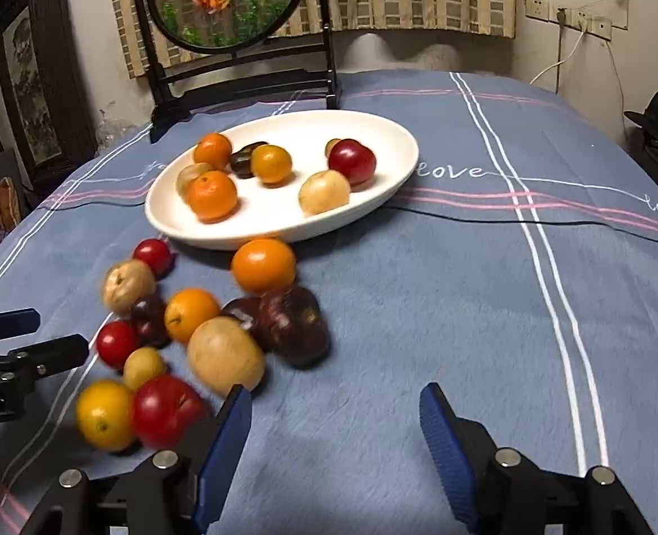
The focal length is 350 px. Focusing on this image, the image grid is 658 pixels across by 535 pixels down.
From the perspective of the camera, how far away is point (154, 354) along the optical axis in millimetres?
171

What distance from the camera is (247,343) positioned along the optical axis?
155 mm

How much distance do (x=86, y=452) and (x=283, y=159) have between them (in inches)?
10.84

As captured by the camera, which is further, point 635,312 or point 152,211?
point 152,211

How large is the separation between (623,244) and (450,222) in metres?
0.15

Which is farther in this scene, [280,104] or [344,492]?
[280,104]

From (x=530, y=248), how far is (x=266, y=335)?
7.44 inches

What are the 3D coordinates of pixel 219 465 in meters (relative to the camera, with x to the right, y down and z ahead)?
(-0.030, 0.051, 0.077)

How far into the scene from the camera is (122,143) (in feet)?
1.87

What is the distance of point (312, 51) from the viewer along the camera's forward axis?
51.0 centimetres

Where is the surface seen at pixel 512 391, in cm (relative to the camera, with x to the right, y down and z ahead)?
(9.1, 5.9, 14.5)

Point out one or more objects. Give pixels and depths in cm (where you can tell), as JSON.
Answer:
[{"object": "big tan pear", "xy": [225, 355], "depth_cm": 14.8}, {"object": "white oval plate", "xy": [398, 173]}]

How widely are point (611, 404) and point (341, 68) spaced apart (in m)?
1.24

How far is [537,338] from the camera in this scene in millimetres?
165

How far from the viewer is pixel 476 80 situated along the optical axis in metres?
0.54

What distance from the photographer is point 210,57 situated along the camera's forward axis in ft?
3.65

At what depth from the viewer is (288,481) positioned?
0.13 m

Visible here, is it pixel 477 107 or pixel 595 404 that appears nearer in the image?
pixel 595 404
